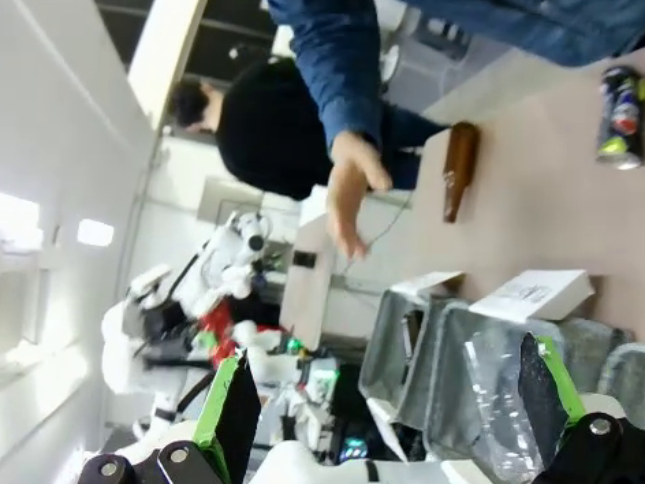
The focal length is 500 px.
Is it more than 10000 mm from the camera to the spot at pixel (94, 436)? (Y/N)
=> N
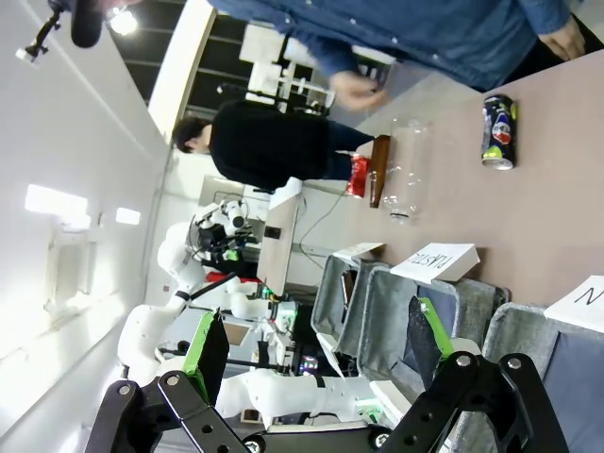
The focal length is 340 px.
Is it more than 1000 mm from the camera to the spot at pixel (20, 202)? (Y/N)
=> Y
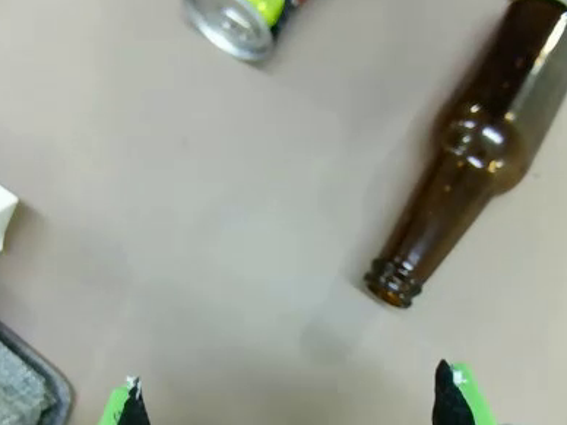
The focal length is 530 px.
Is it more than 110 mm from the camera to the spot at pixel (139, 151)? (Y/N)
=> Y
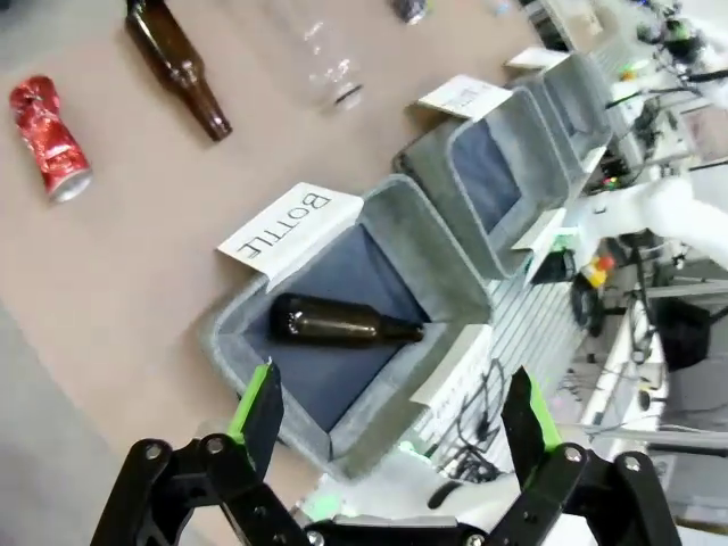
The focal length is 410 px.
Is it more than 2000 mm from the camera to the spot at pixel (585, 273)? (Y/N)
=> N
